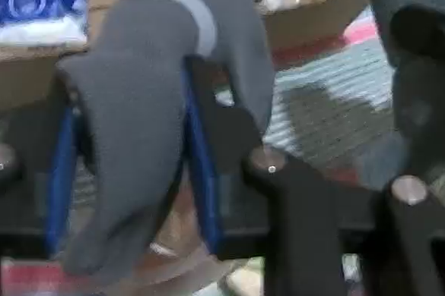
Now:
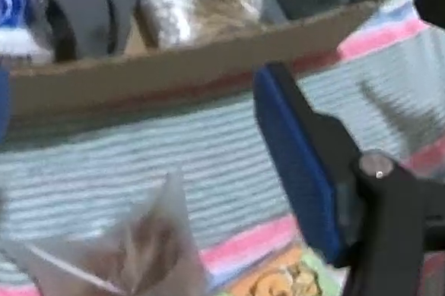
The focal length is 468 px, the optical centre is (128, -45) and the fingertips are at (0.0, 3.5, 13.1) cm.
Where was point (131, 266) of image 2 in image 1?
[176, 231]
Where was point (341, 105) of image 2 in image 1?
[351, 84]
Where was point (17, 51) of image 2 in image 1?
[53, 41]
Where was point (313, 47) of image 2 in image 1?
[323, 29]
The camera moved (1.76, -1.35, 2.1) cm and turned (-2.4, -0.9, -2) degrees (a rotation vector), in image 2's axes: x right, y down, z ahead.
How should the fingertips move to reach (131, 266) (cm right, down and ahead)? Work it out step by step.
Same point in image 1: (176, 231)
Lens distortion: too large to triangulate
Depth by eye ≈ 15.2 cm
Right of the camera ≈ 0.1 cm
Down from the camera ≈ 12.1 cm
From the fingertips = (right, down, depth) - fingertips = (0.1, 12.1, 15.2) - (0.0, 3.5, 13.1) = (0.1, 8.6, 2.1) cm
Between the fingers? no
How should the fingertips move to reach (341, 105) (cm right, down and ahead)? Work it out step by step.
Same point in image 1: (351, 84)
Lens distortion: noticeable, but triangulation still works here
Corrected for the turn = (351, 84) rotated by (2.4, 0.9, 2) degrees = (353, 72)
Parallax in y = 72 - 105 = -33 px
Pixels from centre = 72 - (-45) = 117 px
Depth = (focal length × move down - pixels from centre × move ahead) / parallax = (468 × (-1.35) - 117 × 2.1) / (-33) = (-631.8 - 245.7) / (-33) = -877.5 / (-33) = 26.6 cm
Right of the camera ≈ 13.6 cm
Down from the camera ≈ 9.6 cm
From the fingertips = (right, down, depth) - fingertips = (13.6, 9.6, 26.6) - (0.0, 3.5, 13.1) = (13.6, 6.1, 13.5) cm
Between the fingers? no
